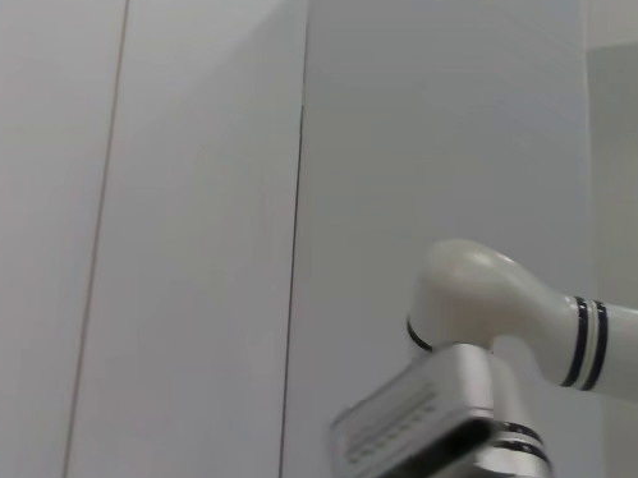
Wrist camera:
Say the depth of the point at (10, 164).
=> 0.599 meters
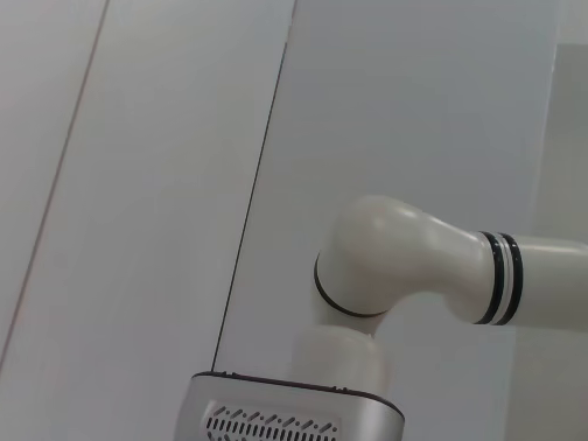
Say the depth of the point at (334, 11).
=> 1.079 meters
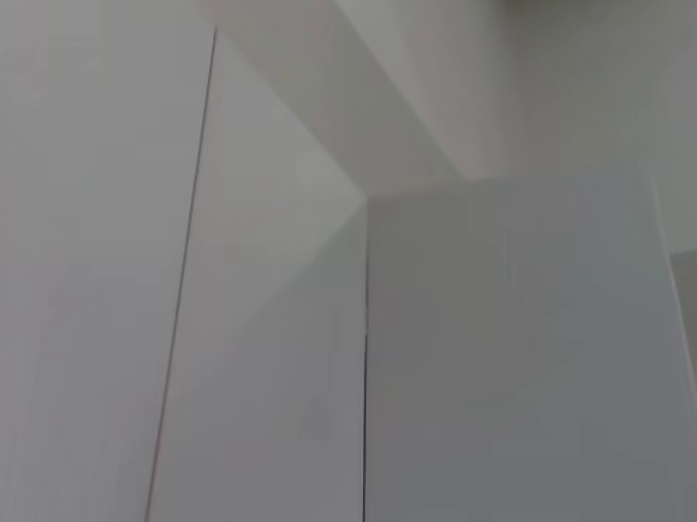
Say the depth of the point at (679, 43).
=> 2.274 meters
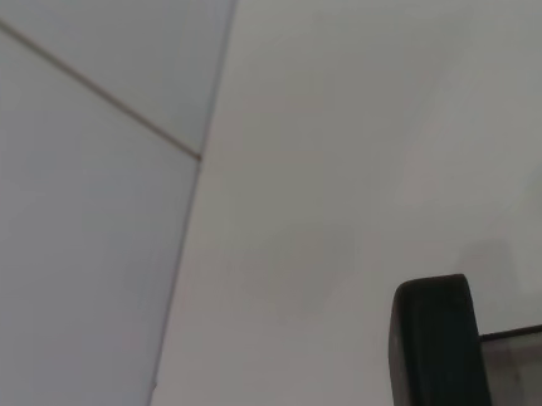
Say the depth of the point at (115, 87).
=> 0.422 meters
